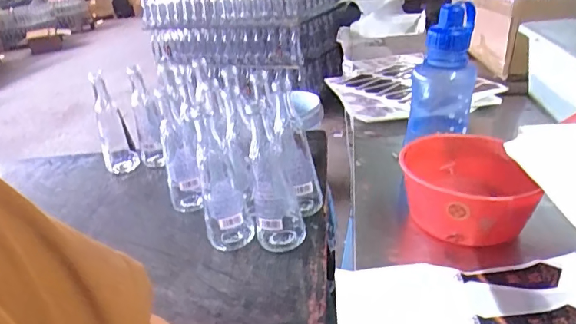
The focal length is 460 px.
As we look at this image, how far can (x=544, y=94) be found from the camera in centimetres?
105.6

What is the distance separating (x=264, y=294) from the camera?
57.6 centimetres

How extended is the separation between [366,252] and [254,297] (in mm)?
151

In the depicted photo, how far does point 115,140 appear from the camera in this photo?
99.2cm

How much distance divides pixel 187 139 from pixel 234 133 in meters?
0.12

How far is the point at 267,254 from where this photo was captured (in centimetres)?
64.6

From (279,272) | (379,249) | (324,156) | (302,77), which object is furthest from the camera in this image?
(302,77)

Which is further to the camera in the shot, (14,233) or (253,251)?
(253,251)

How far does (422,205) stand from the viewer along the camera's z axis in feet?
1.83

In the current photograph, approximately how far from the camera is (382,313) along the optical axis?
45.8 centimetres

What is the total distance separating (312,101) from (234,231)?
4.125 ft

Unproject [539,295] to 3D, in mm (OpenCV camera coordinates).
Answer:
(262, 140, 478)

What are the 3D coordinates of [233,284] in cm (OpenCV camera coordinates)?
(-7.1, 16.0, 60.0)

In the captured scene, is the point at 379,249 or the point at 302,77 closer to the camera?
the point at 379,249

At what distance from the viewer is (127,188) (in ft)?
3.17

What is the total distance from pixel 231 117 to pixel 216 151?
0.07 metres

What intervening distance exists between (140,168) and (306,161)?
0.45 metres

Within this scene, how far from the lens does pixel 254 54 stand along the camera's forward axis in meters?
2.34

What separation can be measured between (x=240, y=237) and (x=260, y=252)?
45 millimetres

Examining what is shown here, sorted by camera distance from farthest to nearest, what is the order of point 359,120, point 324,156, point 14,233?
point 324,156 → point 359,120 → point 14,233

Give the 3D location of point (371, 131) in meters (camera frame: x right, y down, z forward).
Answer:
(0.161, -0.059, 0.886)

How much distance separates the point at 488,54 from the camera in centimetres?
155.9
